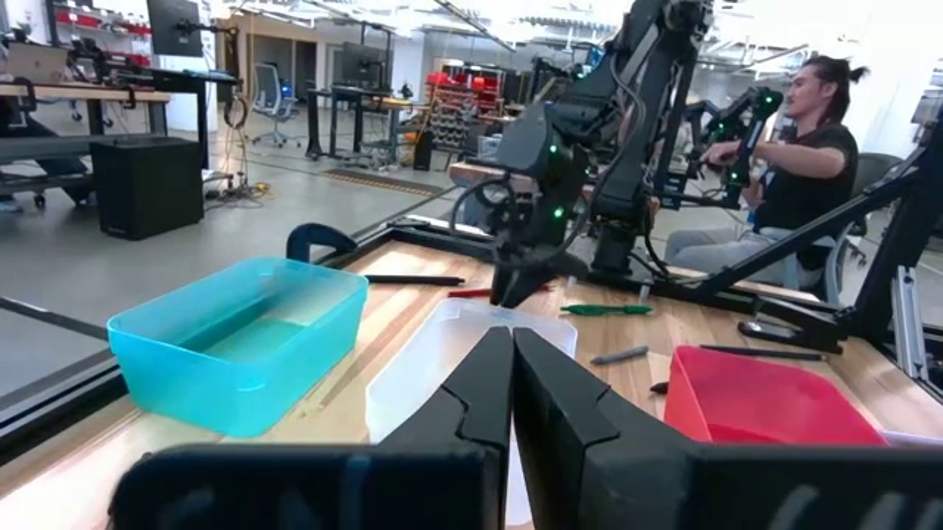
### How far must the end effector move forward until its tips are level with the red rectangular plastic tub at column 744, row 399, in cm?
26.6

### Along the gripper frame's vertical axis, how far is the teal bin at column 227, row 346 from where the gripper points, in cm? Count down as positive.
16.6

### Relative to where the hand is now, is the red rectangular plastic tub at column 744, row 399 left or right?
right

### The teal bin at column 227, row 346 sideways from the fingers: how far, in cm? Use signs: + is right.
-24.4

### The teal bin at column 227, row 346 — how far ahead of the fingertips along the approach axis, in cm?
29.9

